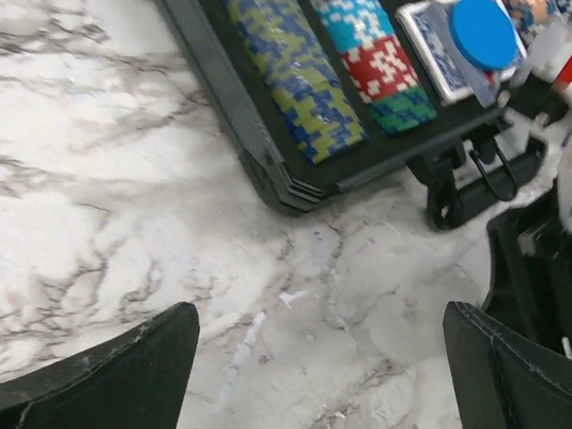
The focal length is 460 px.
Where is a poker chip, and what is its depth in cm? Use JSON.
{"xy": [289, 58], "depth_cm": 23.2}
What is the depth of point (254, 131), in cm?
23.8
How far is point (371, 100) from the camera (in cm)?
26.1
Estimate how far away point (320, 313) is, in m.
0.283
